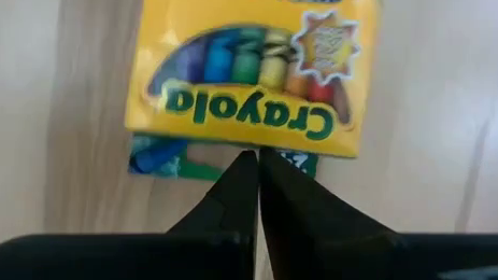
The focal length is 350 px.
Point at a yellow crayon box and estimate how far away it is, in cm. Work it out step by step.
Location: (251, 73)
Edge pixels: (144, 4), (376, 34)
Size in the image = sqrt((376 - 144)**2 + (34 - 4)**2) = 234 px
Real size ~ 6.7 cm
Depth = focal length * real size / size in the image = 350 * 6.7 / 234 = 10.0 cm
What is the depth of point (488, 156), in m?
0.148
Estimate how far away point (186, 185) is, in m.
0.129
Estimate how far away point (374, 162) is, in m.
0.140
